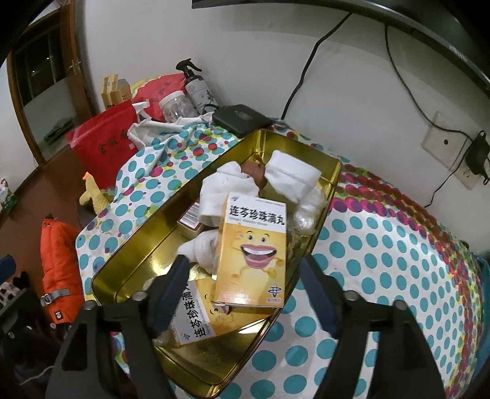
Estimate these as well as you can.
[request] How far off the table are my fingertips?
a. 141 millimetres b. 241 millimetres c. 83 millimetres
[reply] c.
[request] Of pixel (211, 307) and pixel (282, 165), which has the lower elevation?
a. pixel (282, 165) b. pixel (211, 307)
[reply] b.
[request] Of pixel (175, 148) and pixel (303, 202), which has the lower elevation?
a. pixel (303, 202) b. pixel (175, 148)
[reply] b.
